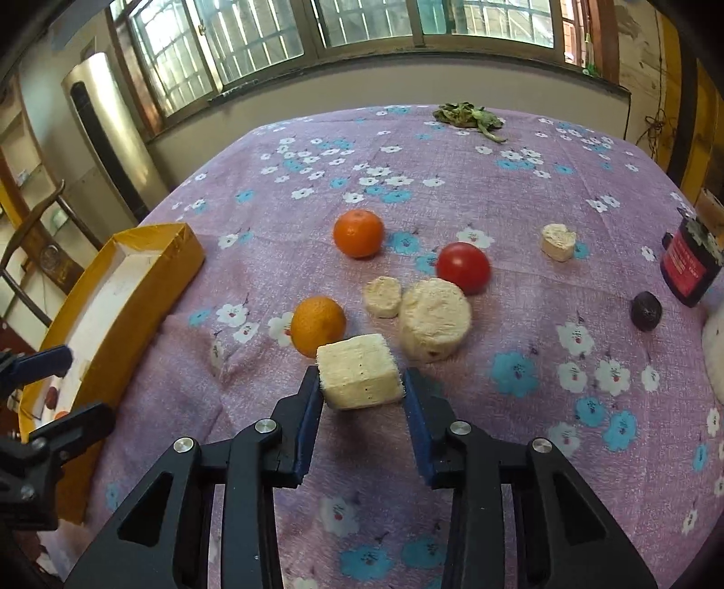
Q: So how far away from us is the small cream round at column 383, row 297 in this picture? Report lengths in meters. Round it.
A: 0.15 m
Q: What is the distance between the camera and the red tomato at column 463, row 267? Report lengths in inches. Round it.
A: 6 in
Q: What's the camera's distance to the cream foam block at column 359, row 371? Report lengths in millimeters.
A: 111 mm
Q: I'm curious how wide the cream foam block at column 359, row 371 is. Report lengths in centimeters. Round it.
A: 3 cm
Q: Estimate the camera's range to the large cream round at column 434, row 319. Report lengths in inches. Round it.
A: 5 in
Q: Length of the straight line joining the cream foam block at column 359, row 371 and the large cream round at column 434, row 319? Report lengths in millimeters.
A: 40 mm
